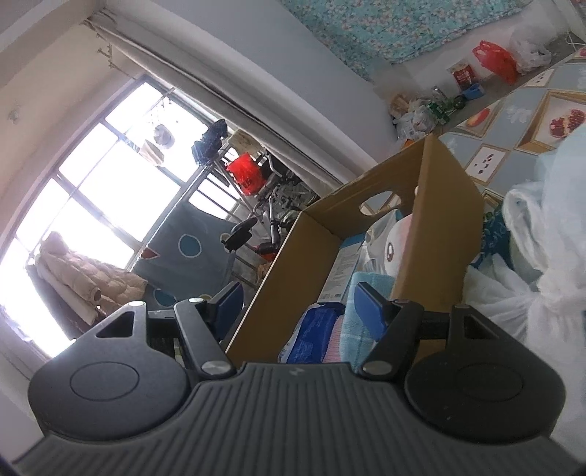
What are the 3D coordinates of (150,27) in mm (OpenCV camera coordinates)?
(-1103, -1487, 1384)

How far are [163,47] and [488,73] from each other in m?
2.155

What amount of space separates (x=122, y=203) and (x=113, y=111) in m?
1.076

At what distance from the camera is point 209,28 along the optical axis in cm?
135.1

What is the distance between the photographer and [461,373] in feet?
0.161

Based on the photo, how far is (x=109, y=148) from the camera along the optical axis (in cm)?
225.8

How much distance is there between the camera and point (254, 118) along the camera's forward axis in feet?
5.654

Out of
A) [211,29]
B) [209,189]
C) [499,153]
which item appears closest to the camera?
[499,153]

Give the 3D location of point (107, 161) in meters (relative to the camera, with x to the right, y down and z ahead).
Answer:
(-1.982, -0.688, 2.261)

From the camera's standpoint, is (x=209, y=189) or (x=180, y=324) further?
(x=209, y=189)

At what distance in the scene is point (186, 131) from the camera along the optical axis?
8.728ft

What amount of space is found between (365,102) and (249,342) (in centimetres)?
177.7

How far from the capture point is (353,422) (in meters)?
0.041

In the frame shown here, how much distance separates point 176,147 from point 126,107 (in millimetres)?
801

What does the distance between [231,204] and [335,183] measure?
149.8 centimetres

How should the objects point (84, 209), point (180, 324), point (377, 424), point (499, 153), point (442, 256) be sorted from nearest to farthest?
point (377, 424)
point (180, 324)
point (442, 256)
point (499, 153)
point (84, 209)

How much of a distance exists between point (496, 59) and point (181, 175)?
2869 millimetres

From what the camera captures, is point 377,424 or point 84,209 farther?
point 84,209

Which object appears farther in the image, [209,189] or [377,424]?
[209,189]

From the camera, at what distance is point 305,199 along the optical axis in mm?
2109

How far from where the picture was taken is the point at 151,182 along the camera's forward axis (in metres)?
2.465

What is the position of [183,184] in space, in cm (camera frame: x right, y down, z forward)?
(-120.2, -44.9, 265.0)

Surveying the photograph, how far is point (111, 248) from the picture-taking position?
7.108ft
